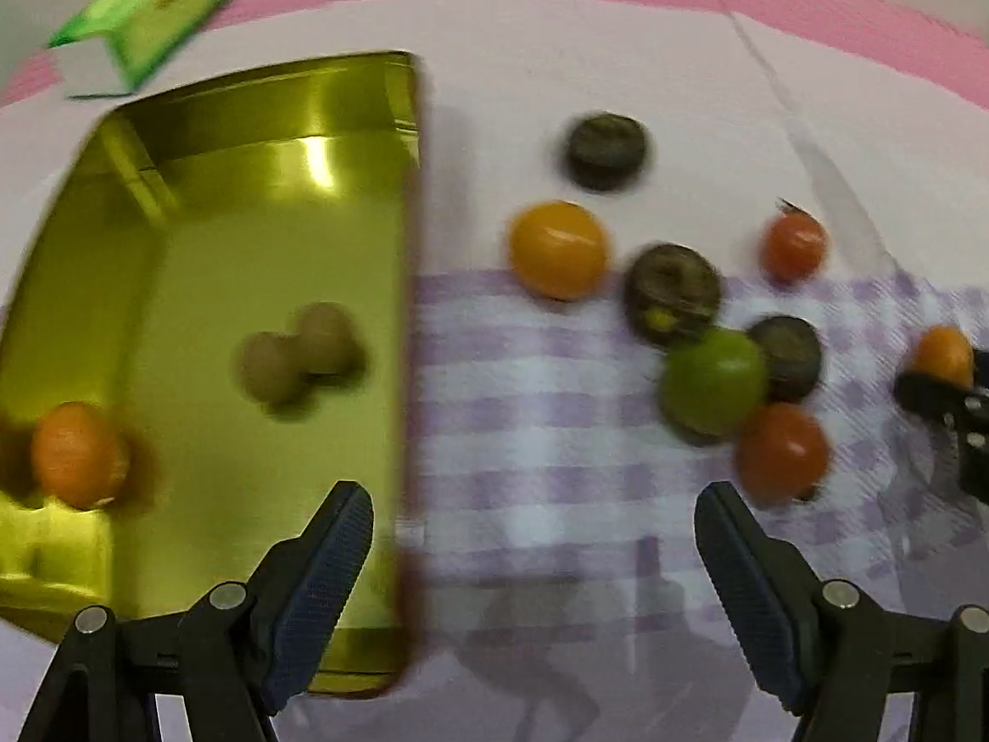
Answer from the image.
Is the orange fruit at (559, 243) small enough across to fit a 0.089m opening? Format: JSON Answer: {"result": true}
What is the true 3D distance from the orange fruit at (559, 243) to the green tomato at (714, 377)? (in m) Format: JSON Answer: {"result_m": 0.070}
